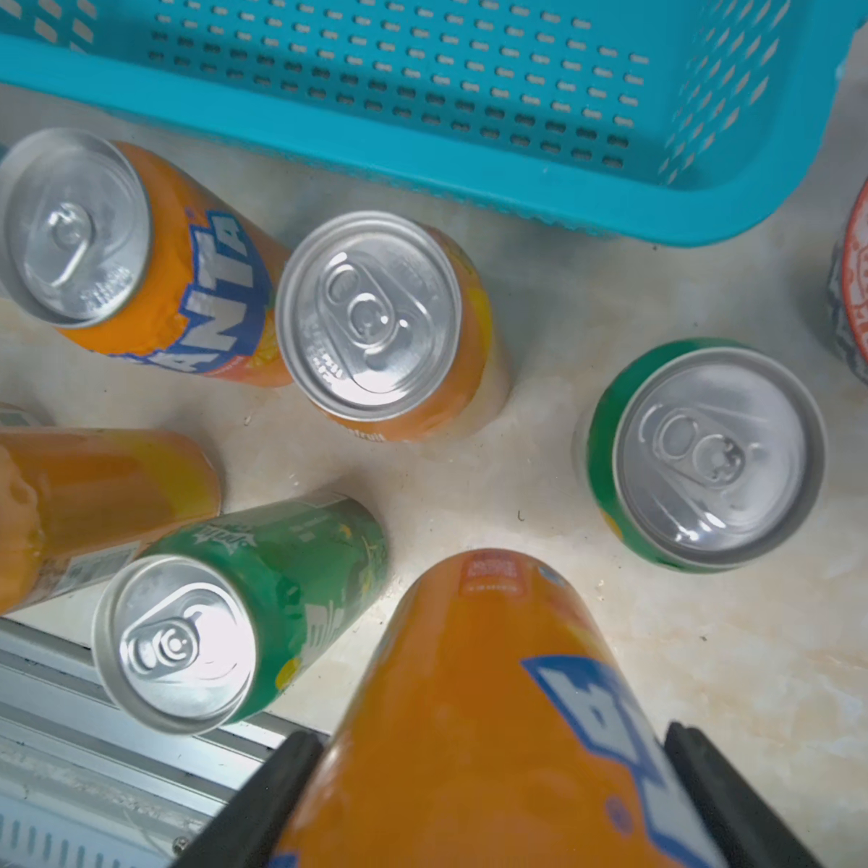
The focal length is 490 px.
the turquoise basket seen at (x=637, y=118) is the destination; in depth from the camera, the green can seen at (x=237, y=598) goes farther
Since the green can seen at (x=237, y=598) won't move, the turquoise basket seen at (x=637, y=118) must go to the left in the image to meet it.
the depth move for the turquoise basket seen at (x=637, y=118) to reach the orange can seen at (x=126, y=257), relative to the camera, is closer
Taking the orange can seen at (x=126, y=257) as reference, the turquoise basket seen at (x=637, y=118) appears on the right side in the photo.
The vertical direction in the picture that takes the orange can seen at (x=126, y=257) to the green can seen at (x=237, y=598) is down.
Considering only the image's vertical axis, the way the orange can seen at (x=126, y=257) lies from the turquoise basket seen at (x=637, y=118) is down.
